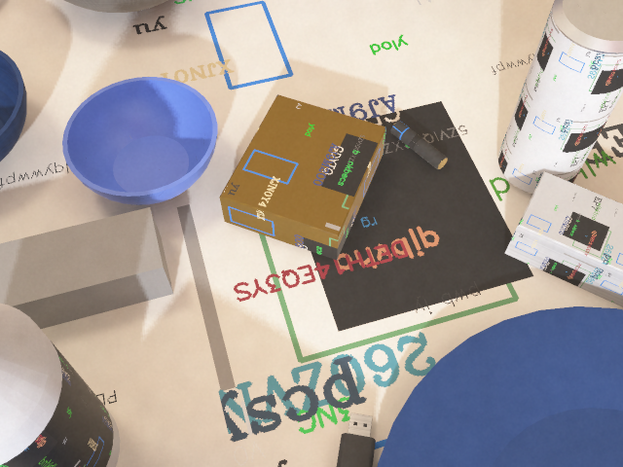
Q: Of the can seen at [573, 87] and the box seen at [304, 176], which sits deeper in the scene?
A: box
Q: Can you tell how far the battery seen at [419, 145] is from the camera, in centimeters? Just the number.
A: 46.8
Q: I need to know which of the surface at [531, 7] and the surface at [113, 433] is farther from the camera.
A: surface at [531, 7]
Q: Check whether the distance from the camera to the surface at [117, 228] is below 80 cm.
A: yes
Q: What's the depth to the surface at [511, 128], in centimeters? Just the number.
A: 43.6
Q: Is the surface at [188, 463] further back in the scene than the surface at [263, 125]?
A: no
Q: the depth at the surface at [77, 456], in centimeters? Just the number.
A: 31.7
